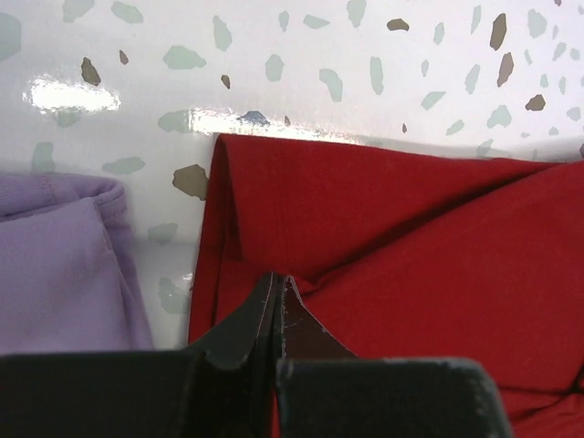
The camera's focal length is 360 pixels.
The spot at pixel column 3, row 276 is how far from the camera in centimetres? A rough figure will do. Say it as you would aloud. twelve centimetres
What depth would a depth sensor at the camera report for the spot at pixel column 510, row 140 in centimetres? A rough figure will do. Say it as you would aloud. twenty-four centimetres
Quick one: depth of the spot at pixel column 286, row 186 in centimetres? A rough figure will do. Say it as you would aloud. eighteen centimetres
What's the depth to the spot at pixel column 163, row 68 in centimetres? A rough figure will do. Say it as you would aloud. fifteen centimetres
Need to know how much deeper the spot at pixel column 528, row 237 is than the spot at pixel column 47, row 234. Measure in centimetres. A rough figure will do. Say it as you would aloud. fifteen centimetres
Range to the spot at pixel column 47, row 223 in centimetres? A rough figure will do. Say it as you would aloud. twelve centimetres
